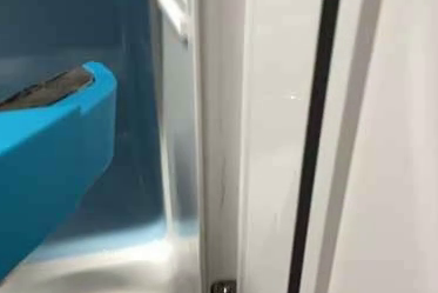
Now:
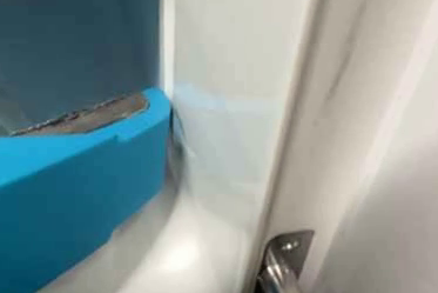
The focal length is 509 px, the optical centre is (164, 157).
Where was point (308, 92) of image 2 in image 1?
[208, 204]
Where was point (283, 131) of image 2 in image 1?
[202, 222]
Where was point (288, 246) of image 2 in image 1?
[224, 290]
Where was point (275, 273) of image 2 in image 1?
out of view
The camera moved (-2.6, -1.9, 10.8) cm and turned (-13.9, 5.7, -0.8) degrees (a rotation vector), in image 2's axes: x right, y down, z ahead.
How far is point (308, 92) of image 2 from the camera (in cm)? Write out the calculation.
Match in image 1: (208, 204)
Lens distortion: small
Corrected for the turn = (208, 204) rotated by (13.9, -5.7, 0.8) degrees = (157, 80)
Parallax in x = 157 − 308 = -151 px
Pixels from centre = 157 − 164 = -7 px
Depth = (focal length × move right − pixels from centre × move ahead) / parallax = (509 × (-2.6) − (-7) × 10.8) / (-151) = (-1323.4 − (-75.6)) / (-151) = -1247.8 / (-151) = 8.3 cm
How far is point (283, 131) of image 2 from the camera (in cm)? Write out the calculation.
Match in image 1: (202, 222)
Lens distortion: small
Corrected for the turn = (202, 222) rotated by (13.9, -5.7, 0.8) degrees = (151, 98)
Parallax in x = 151 − 283 = -132 px
Pixels from centre = 151 − 164 = -13 px
Depth = (focal length × move right − pixels from centre × move ahead) / parallax = (509 × (-2.6) − (-13) × 10.8) / (-132) = (-1323.4 − (-140.4)) / (-132) = -1183 / (-132) = 9.0 cm
